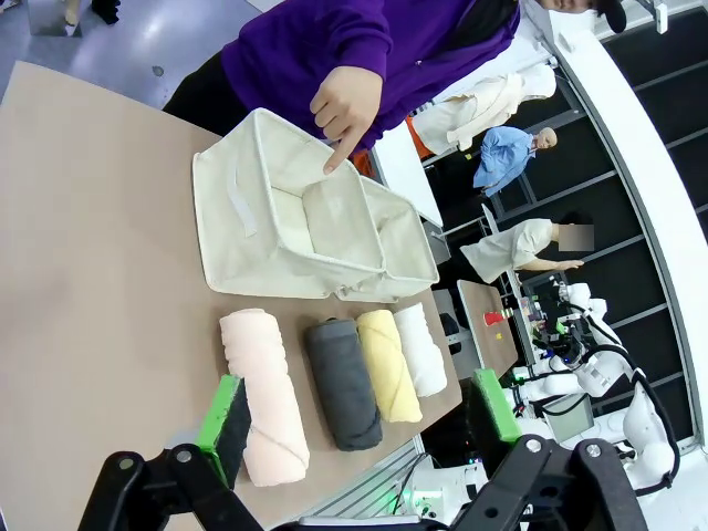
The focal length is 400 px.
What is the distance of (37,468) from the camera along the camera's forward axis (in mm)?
240

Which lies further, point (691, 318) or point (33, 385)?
point (691, 318)

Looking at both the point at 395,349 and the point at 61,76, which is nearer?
the point at 61,76

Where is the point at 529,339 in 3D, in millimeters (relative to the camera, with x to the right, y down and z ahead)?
(1774, 673, 3745)

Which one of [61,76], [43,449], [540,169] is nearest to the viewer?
[43,449]

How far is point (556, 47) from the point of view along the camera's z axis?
388.9 centimetres

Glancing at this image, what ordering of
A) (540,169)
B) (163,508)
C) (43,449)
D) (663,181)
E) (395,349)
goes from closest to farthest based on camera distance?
(163,508) → (43,449) → (395,349) → (663,181) → (540,169)

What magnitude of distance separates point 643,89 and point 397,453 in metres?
4.977

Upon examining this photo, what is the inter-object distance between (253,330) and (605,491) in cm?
43.2

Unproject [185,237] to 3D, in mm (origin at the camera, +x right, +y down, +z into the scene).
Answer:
(-221, -46, 498)

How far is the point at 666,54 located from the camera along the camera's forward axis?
329.8cm

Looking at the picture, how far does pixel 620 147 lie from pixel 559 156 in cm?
80.4

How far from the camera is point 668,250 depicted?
11.241 feet

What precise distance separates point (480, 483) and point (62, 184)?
1076 millimetres

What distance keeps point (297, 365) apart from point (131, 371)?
278 mm

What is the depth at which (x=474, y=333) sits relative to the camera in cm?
201.9

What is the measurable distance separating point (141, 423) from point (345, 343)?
0.332 m

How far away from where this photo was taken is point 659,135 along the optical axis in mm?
3464

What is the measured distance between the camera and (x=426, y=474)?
1025 millimetres

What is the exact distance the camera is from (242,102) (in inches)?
30.64

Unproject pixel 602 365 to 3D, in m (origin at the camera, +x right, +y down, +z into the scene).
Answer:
(0.750, 0.281, 1.026)

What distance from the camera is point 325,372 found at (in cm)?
59.0

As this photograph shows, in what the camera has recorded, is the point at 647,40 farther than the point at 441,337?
Yes
